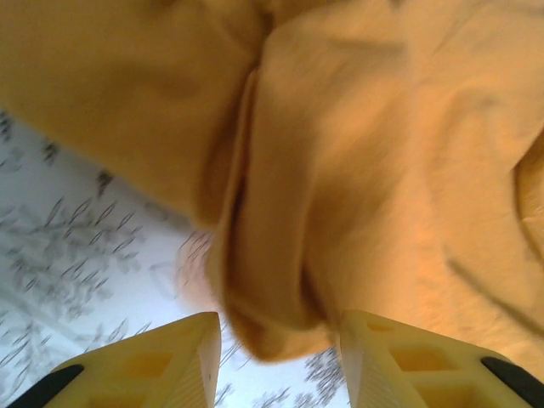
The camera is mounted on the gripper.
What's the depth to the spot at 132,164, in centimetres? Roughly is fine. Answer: 10 centimetres
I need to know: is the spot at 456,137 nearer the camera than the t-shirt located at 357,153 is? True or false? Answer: False
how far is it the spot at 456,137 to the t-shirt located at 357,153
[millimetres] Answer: 164 millimetres
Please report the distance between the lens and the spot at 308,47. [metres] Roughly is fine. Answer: 0.09 metres
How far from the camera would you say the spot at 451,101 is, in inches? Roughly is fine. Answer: 8 inches
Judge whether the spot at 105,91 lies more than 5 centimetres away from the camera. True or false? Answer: True
